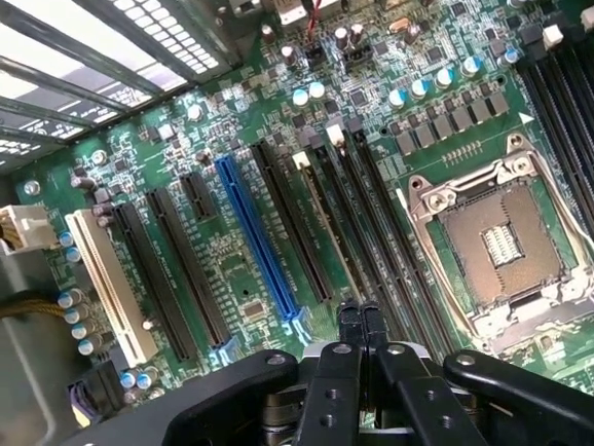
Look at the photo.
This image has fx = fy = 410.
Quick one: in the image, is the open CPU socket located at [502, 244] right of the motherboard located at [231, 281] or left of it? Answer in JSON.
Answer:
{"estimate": "right"}
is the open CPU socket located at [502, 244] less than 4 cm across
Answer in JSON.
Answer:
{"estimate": false}
